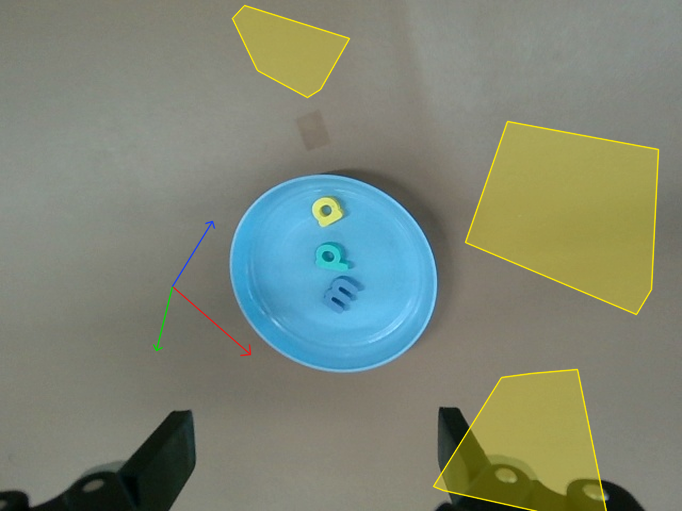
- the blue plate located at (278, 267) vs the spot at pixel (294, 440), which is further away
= spot at pixel (294, 440)
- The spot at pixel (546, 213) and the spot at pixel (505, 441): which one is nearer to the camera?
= spot at pixel (546, 213)
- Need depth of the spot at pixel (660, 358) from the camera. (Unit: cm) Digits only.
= 36.9
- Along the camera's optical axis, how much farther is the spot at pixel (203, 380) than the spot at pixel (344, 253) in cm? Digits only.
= 9.9
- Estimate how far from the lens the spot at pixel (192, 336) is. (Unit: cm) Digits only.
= 47.0
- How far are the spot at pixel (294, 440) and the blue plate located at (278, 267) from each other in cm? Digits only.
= 22.6
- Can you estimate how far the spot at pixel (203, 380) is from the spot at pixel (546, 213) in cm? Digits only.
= 41.0
